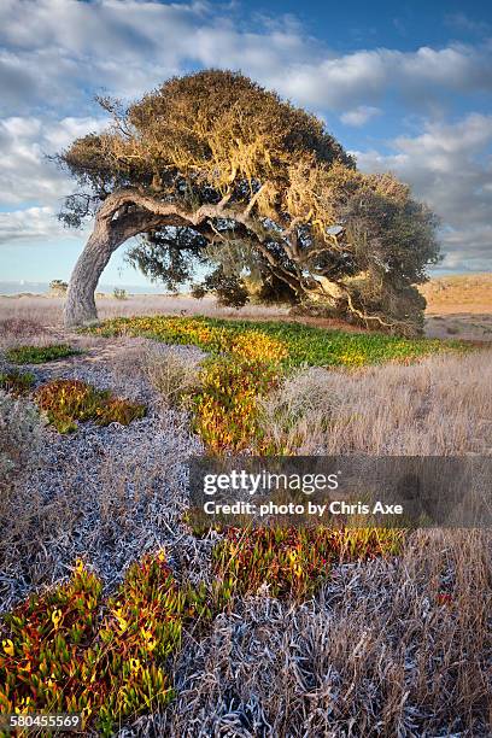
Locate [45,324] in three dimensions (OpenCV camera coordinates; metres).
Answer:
(-7.23, -1.59, 16.75)

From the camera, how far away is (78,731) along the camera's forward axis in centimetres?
227

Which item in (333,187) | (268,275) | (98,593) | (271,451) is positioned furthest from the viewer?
(268,275)

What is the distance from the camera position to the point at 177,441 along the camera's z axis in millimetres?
5922

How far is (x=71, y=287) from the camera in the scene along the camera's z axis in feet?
57.9

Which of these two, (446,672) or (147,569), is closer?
(446,672)

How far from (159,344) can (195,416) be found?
5.26m

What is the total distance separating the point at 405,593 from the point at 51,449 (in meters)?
4.16

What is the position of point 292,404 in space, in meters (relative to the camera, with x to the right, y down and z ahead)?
(0.73, 0.56, 7.35)

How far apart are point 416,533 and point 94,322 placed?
1414cm

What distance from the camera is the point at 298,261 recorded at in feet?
58.3

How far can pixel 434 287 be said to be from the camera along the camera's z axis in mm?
22734

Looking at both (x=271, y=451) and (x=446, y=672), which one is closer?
(x=446, y=672)

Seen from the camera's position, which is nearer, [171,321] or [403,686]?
[403,686]

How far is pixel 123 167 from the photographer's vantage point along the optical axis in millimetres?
17219

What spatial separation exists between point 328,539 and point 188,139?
1496 centimetres

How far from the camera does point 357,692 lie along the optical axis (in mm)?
2484

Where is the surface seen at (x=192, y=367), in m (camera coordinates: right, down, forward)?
(-1.00, -0.03, 8.62)

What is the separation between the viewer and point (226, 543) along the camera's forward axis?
3674 mm

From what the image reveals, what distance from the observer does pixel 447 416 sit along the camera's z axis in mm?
7711

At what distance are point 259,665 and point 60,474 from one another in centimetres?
315

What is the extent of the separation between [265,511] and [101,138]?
16349 millimetres

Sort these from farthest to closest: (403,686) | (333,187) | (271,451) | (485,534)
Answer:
(333,187), (271,451), (485,534), (403,686)
